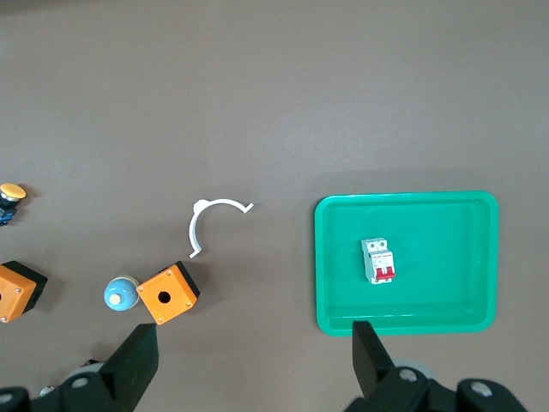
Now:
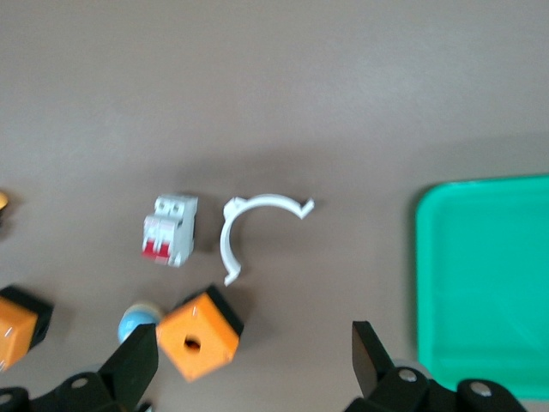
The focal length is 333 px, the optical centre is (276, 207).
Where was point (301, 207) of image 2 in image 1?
[245, 207]
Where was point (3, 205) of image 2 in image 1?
[21, 197]
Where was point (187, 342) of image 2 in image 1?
[160, 296]
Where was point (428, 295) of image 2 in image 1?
[322, 266]
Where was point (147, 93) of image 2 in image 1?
[149, 127]
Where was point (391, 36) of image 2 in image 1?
[302, 109]
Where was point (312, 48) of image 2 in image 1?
[257, 111]
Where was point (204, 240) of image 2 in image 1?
[177, 229]
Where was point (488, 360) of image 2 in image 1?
[361, 315]
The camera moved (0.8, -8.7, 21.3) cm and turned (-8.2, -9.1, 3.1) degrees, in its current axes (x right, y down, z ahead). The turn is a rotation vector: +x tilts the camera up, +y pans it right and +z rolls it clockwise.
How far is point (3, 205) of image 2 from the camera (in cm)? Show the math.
Match in image 1: (21, 197)
Lens distortion: small
Without the rotation = (21, 197) rotated by (8.2, 9.1, -3.1) degrees = (93, 163)
Disparity in x = 93 − 3 = 90 px
Pixels from centre = 93 − 276 = -183 px
Depth = (focal length × move right − pixels from centre × move ahead) ÷ disparity = (333 × 0.8 − (-183) × 21.3) ÷ 90 = (266.4 − (-3897.9)) ÷ 90 = 4164.3 ÷ 90 = 46.3 cm
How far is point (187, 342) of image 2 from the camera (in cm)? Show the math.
Match in image 1: (160, 296)
Lens distortion: small
Without the rotation = (160, 296) rotated by (8.2, 9.1, -3.1) degrees = (222, 248)
Disparity in y = 248 − 342 = -94 px
Pixels from centre = 248 − 207 = 41 px
Depth = (focal length × move down − pixels from centre × move ahead) ÷ disparity = (333 × (-8.7) − 41 × 21.3) ÷ (-94) = (-2897.1 − 873.3) ÷ (-94) = -3770.4 ÷ (-94) = 40.1 cm
